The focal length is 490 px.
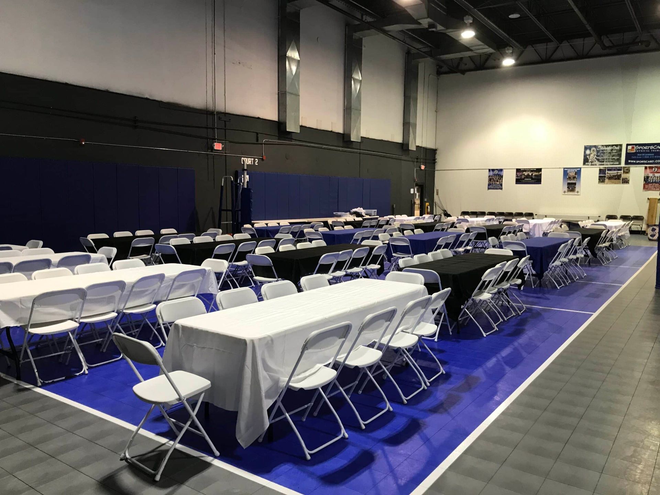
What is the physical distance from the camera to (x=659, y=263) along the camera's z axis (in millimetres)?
8906

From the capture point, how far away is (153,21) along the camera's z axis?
12.1m

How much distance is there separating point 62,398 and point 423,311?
10.1 ft

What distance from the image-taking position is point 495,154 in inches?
941

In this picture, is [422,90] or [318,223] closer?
[318,223]

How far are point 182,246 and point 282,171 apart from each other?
857cm

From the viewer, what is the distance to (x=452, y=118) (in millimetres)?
25016

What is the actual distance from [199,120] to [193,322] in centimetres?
1110

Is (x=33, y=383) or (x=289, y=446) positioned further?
(x=33, y=383)

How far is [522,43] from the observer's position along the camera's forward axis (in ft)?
72.2

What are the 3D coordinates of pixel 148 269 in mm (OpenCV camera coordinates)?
(-2234, 273, 6035)

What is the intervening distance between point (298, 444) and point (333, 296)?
4.98 ft

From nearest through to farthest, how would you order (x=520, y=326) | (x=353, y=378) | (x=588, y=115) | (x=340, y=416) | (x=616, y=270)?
(x=340, y=416) < (x=353, y=378) < (x=520, y=326) < (x=616, y=270) < (x=588, y=115)

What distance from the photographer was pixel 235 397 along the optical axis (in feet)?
10.3

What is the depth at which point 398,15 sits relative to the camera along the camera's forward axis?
54.5 feet

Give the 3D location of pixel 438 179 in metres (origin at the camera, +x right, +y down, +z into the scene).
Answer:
(5.77, -3.62, 25.98)

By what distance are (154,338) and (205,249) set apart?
9.19 ft

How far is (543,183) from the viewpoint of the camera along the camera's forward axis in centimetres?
2270

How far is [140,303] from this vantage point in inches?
209

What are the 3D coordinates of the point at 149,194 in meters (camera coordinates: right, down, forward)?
(-4.56, -1.35, 12.38)

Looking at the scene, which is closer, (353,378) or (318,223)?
(353,378)

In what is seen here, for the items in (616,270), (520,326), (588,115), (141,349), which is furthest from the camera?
(588,115)

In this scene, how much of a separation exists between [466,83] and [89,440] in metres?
24.7
